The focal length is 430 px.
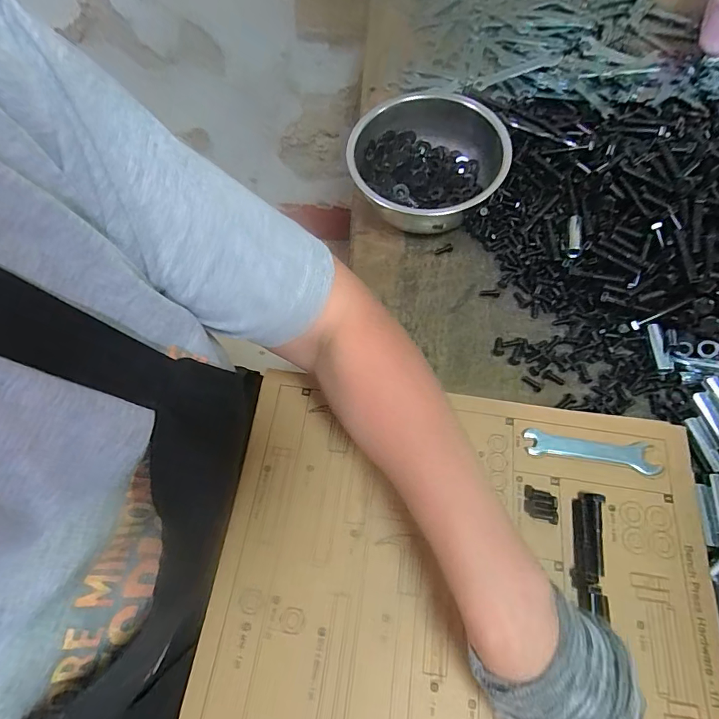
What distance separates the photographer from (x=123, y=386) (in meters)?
0.200

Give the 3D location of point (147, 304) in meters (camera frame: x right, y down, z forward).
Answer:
(-0.101, -0.026, 0.204)

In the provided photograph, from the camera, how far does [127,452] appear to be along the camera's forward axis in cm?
21.0

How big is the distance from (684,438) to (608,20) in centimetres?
46.7

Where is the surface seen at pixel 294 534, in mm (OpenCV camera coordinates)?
(-51, 139, 339)

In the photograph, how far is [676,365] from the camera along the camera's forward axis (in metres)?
0.391

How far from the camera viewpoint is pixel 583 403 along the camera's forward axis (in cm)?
39.4

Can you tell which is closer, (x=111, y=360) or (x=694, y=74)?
(x=111, y=360)

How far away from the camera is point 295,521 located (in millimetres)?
344

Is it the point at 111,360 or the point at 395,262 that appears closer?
the point at 111,360

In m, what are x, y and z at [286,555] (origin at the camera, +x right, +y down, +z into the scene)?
(-0.056, 0.152, 0.331)

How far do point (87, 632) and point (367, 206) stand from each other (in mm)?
427

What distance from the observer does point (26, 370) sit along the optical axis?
0.162 metres

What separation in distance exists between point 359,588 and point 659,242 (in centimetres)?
40.4

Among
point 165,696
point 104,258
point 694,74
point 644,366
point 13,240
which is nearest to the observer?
point 13,240

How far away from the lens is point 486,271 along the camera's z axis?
17.81 inches

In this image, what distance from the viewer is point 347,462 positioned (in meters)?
0.364

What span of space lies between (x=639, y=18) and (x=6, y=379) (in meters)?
0.671

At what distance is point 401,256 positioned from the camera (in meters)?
0.470

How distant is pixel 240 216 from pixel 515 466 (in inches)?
11.32

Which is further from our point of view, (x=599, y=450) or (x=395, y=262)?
(x=395, y=262)

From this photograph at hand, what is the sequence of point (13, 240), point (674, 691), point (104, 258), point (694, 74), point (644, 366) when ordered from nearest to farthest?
point (13, 240) → point (104, 258) → point (674, 691) → point (644, 366) → point (694, 74)

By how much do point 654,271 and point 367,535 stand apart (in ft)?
1.154
